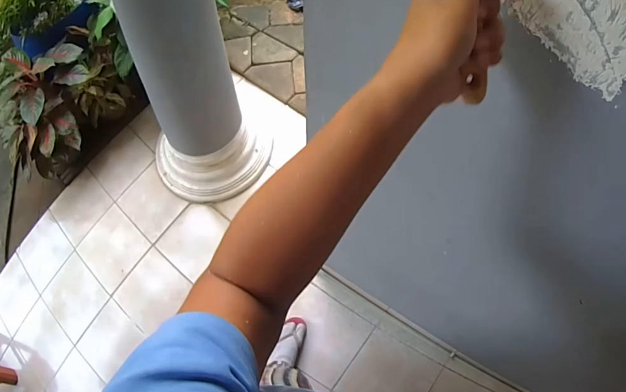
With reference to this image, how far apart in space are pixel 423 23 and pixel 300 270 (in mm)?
207

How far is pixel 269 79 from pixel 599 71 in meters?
1.710

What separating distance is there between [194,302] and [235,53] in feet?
6.132

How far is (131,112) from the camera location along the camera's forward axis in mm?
1726

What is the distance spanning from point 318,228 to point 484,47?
178 millimetres

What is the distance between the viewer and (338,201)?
27.7cm

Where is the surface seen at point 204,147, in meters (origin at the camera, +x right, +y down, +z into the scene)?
(-0.431, -0.177, 1.479)

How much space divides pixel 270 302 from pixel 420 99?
0.194 m

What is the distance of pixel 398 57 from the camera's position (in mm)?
241

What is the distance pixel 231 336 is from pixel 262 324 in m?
0.049

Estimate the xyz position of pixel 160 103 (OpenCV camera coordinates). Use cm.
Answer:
(-53.3, -29.1, 123.7)

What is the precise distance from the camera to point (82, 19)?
1.368 meters

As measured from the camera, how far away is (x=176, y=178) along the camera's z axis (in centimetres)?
158.6

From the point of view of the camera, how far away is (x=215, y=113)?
1352mm

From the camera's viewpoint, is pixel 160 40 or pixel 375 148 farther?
pixel 160 40

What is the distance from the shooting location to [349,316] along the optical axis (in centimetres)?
138.1

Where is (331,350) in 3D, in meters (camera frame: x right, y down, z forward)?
(0.043, 0.553, 1.320)

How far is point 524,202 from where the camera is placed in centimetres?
47.0

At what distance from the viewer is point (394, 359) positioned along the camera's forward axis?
1304 mm
